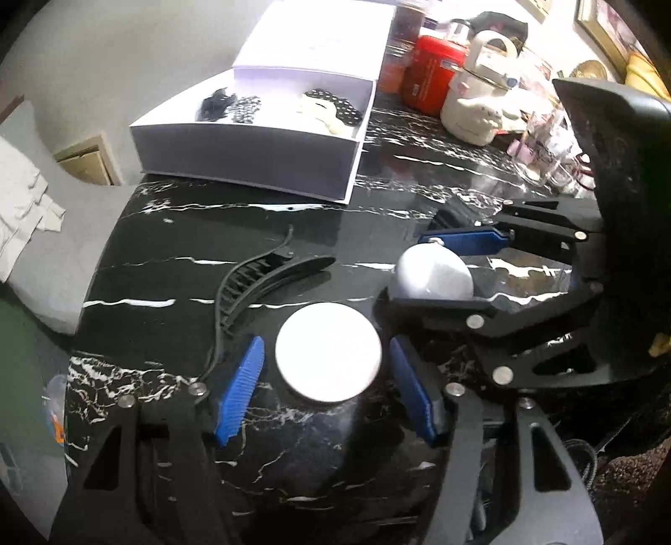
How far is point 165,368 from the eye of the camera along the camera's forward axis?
119 mm

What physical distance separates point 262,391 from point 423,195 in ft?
0.707

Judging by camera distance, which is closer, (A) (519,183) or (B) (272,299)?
(B) (272,299)

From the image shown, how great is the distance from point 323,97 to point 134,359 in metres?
0.359

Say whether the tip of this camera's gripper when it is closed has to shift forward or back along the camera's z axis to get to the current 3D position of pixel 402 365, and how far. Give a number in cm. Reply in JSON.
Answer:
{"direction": "back", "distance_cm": 3.5}

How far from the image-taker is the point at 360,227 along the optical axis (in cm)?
19.6

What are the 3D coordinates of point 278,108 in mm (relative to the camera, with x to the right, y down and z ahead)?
(-69, -227, 309)

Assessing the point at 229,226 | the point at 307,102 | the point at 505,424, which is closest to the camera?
the point at 505,424

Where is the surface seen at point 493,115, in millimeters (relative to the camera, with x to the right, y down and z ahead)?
(235, -217, 259)

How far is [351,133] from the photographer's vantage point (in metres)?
0.283

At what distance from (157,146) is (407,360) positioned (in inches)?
10.33

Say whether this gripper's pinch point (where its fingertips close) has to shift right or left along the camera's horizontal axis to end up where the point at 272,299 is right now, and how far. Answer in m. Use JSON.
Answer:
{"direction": "left", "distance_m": 0.033}

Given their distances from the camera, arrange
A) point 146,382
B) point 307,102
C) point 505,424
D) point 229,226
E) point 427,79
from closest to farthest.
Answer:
1. point 505,424
2. point 146,382
3. point 229,226
4. point 307,102
5. point 427,79

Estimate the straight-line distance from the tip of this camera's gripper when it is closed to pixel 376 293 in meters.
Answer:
0.050

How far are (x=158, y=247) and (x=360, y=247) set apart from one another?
0.154 metres

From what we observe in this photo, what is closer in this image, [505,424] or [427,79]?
[505,424]

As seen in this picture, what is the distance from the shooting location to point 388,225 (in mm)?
201

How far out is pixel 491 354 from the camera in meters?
0.078

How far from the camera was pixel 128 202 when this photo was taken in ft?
0.625

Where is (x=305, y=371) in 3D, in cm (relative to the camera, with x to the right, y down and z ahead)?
(-0.9, 4.3, 10.2)

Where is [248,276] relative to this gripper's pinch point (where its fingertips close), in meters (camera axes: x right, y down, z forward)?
(-0.045, -0.031, 0.013)

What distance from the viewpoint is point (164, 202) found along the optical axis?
0.630 feet

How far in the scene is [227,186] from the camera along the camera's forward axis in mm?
209

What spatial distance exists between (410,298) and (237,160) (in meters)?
0.170

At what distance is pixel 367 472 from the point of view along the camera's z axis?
10.2cm

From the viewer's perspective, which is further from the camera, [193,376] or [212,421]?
[193,376]

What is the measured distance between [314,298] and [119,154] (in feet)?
2.836
